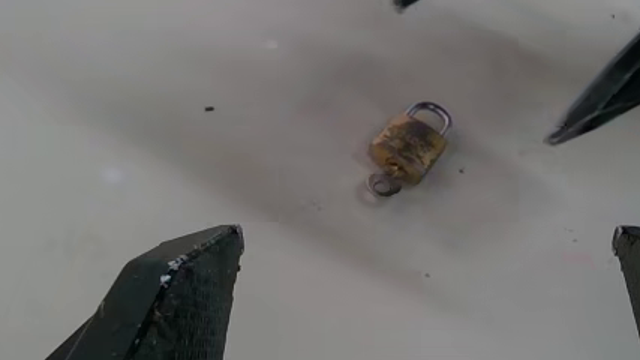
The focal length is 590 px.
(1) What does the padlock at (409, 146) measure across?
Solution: Width-wise, the padlock at (409, 146) comes in at 2.2 cm.
